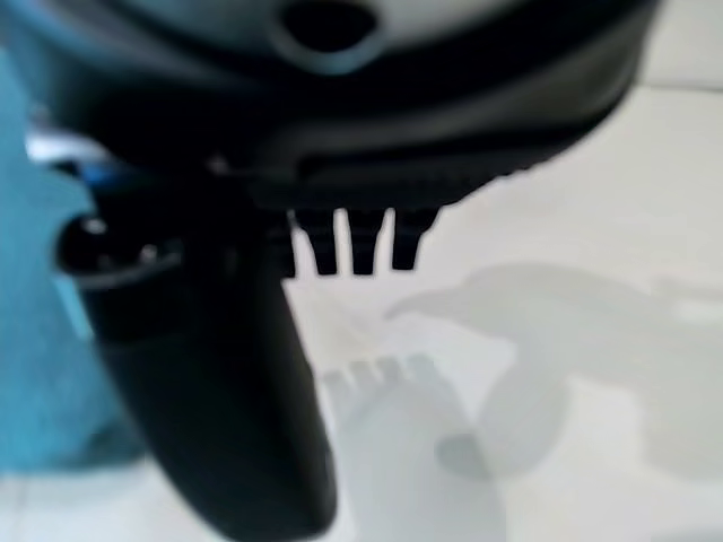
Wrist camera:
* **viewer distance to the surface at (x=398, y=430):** 0.22 metres
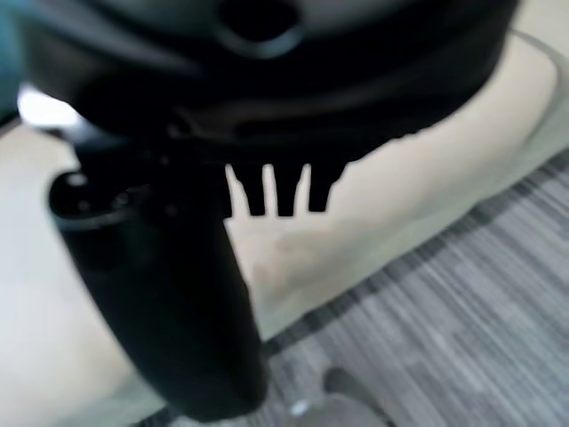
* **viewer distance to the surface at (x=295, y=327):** 0.60 metres
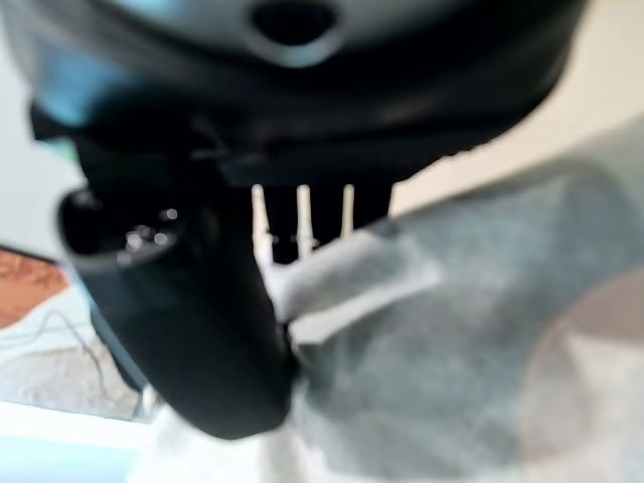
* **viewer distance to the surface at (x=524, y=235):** 0.10 metres
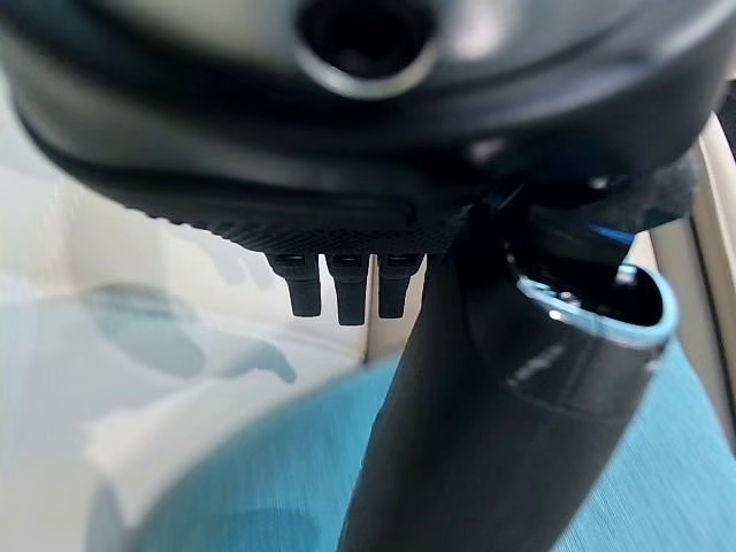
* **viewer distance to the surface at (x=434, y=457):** 0.07 metres
